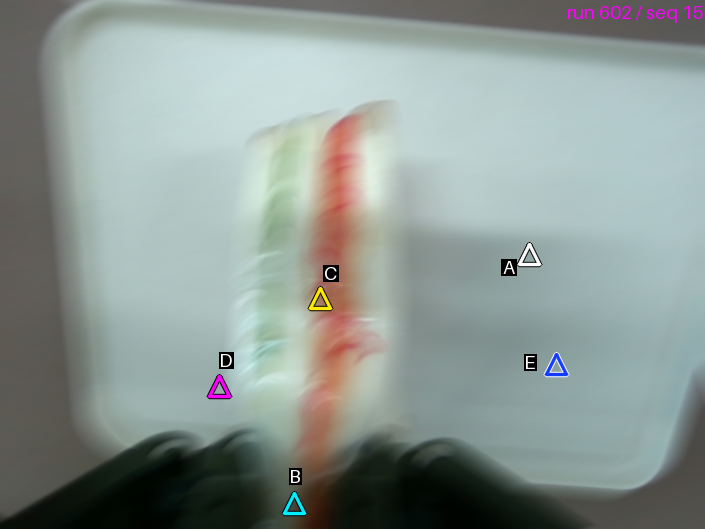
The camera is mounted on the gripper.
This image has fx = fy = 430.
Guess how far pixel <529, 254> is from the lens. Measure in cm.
25.0

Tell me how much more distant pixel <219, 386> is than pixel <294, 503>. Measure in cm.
17.8

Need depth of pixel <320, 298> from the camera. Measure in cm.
10.9

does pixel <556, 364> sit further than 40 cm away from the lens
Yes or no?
No.

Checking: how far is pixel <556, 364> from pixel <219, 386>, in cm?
21.5

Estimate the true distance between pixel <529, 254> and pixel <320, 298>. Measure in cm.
18.0

